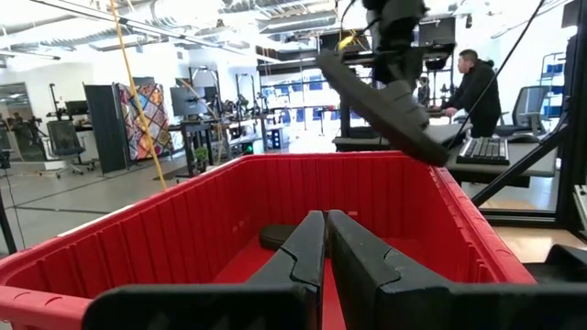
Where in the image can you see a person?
(476,87)

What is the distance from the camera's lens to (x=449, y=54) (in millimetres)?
483

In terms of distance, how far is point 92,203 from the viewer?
3.954 meters

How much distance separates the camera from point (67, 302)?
0.713ft

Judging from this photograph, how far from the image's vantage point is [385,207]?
0.670 metres

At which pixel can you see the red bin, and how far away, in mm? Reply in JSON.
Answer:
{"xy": [148, 240], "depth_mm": 403}

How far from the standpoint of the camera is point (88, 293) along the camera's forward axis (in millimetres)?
322

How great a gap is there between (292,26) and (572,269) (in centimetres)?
627.7

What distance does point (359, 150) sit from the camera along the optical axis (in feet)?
4.203

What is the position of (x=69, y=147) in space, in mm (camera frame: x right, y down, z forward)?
(-4206, -388, 5450)

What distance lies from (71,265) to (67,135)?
6539 millimetres

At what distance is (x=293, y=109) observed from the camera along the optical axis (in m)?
6.028

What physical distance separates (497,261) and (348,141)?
3.707 feet

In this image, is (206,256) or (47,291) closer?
(47,291)

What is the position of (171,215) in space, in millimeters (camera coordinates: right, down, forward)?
(-188, 73, 449)

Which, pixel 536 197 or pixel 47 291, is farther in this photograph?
pixel 536 197

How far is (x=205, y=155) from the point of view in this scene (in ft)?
15.967

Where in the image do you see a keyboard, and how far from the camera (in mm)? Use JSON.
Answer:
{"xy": [483, 148], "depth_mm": 1143}

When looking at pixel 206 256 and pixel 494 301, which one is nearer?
pixel 494 301

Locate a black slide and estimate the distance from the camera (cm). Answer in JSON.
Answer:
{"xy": [381, 105], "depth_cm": 41.3}

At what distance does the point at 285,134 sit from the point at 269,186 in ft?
17.617
